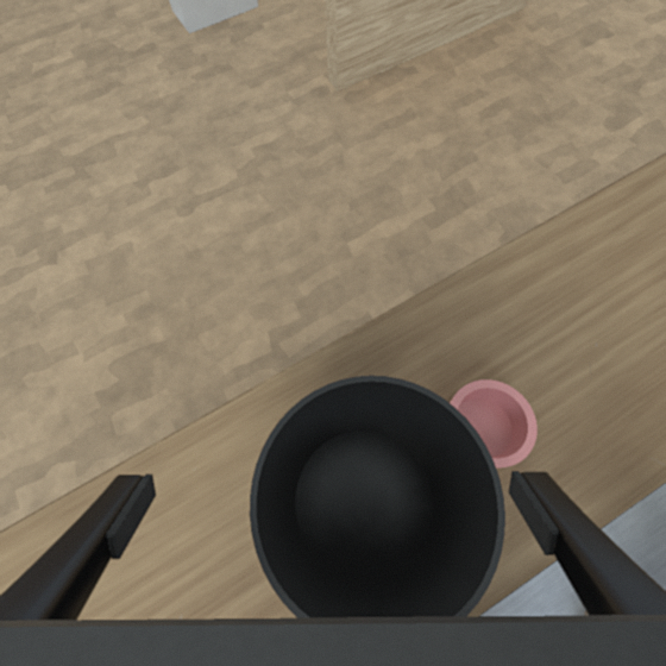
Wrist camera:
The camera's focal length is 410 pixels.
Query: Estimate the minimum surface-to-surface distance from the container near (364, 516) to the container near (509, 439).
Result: 1.3 centimetres
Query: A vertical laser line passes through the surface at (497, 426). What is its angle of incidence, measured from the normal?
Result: 0°
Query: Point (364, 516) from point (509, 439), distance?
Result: 8.3 centimetres
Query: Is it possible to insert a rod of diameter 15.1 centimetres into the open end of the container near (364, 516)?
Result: no
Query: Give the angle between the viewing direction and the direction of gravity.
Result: 23°
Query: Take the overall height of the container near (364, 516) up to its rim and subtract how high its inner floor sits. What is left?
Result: 8.4 centimetres
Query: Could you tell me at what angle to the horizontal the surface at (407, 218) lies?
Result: 0°
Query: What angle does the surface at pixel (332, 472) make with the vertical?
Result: 90°
